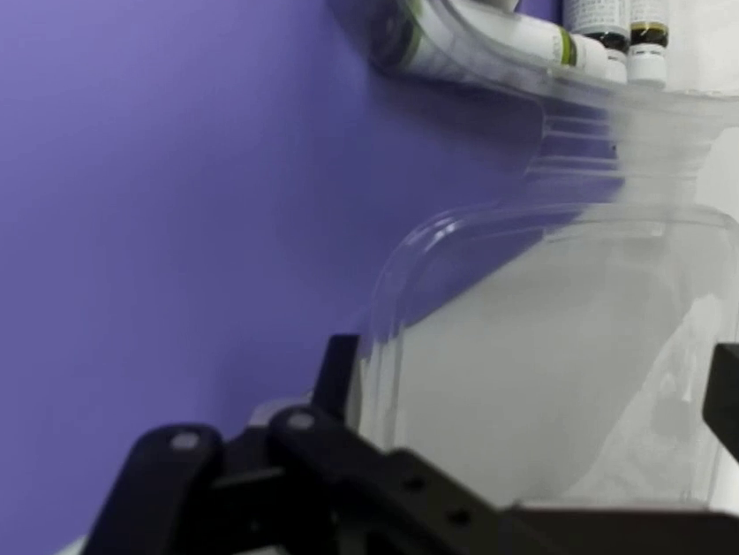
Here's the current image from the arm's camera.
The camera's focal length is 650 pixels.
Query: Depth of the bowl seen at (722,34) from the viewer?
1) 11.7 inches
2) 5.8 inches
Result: 1) 11.7 inches
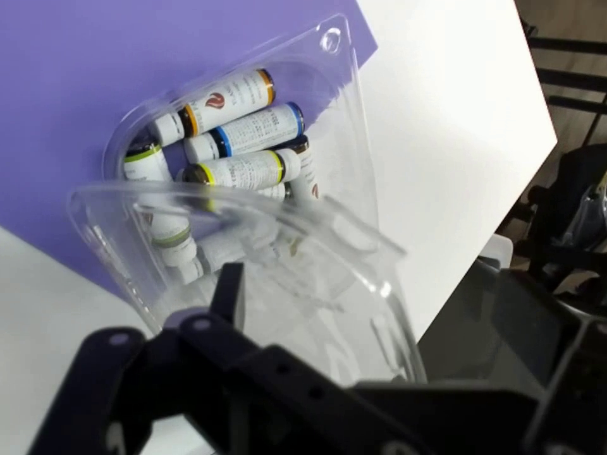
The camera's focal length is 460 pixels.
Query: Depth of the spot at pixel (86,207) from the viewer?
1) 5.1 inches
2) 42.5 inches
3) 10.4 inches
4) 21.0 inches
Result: 3) 10.4 inches
